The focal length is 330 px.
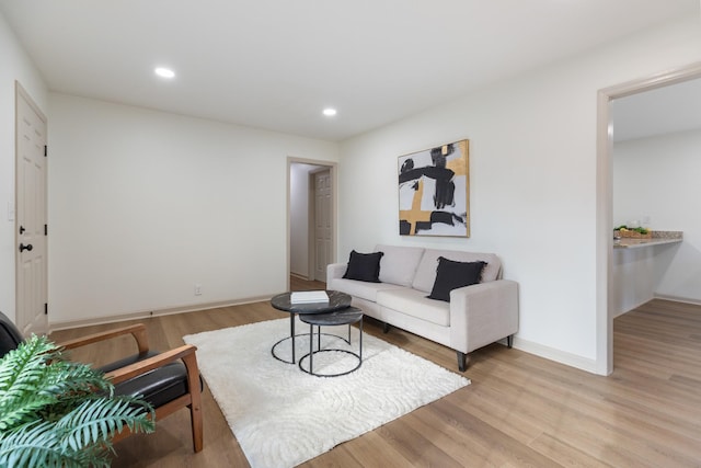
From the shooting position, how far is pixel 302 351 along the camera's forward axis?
2.93 meters

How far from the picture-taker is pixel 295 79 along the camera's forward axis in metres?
3.14

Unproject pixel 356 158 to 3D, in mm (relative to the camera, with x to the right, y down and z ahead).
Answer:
(96, -1199, 5164)

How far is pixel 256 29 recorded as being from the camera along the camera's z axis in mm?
2344

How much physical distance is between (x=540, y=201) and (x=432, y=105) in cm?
169

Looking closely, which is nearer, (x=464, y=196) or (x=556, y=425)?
(x=556, y=425)

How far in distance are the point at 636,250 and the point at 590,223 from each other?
103 inches

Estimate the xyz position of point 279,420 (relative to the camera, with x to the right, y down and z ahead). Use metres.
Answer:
(-0.41, 1.08, 1.90)

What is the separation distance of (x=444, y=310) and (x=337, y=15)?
2336mm

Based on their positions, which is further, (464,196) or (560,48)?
(464,196)

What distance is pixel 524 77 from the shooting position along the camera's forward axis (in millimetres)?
2975

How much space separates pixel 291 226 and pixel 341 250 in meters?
2.18

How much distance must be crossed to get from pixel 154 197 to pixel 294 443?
3544mm

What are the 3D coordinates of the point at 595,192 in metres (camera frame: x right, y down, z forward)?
(1.90, -0.32, 2.53)

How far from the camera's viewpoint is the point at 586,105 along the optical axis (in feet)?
8.45

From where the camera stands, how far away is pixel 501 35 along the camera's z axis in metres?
2.40

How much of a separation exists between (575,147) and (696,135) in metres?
3.81

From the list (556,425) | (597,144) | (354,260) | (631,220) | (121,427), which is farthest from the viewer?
(631,220)

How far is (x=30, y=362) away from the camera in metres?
1.02

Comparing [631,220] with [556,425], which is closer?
[556,425]

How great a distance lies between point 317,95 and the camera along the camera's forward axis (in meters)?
3.55

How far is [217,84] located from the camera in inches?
129

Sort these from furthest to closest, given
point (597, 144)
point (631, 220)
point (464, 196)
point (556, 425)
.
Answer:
point (631, 220) → point (464, 196) → point (597, 144) → point (556, 425)
